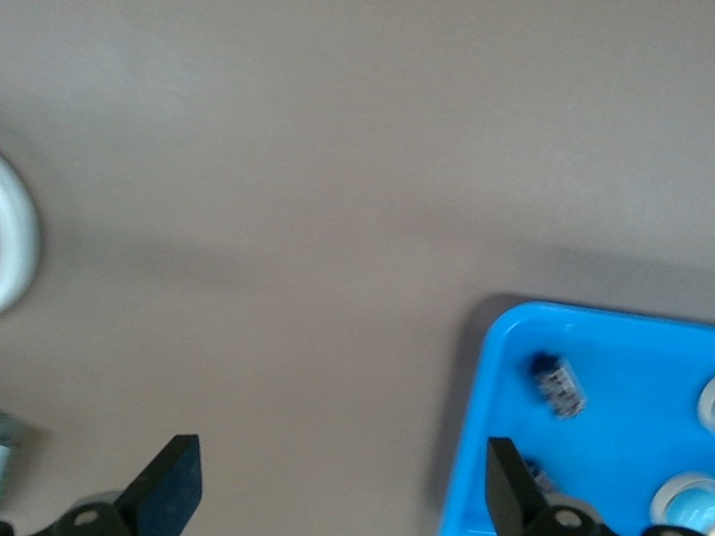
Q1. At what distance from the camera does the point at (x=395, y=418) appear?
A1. Looks like 41.6 centimeters.

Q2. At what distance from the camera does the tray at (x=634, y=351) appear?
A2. Looks like 40.4 centimeters.

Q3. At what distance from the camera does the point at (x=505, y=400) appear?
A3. Looks like 41.1 centimeters.

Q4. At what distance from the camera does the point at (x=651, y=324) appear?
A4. Looks like 36.7 centimeters.

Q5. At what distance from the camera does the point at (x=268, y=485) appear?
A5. Looks like 42.9 centimeters.

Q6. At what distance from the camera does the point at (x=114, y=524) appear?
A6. Looks like 10.3 centimeters.

